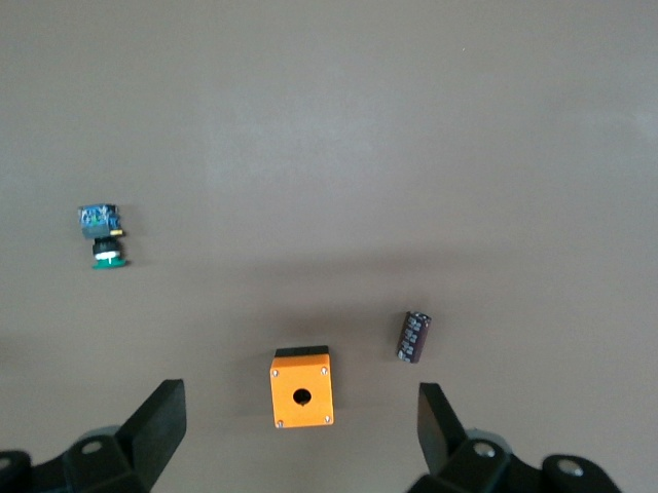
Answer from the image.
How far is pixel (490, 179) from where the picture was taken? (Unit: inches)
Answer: 20.0
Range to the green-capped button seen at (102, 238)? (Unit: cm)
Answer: 48.4
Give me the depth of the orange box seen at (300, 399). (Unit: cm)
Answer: 49.3
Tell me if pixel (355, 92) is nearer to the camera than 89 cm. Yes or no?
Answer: Yes
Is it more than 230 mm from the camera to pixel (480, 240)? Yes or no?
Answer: Yes
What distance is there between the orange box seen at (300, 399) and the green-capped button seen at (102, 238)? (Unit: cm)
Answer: 31.4
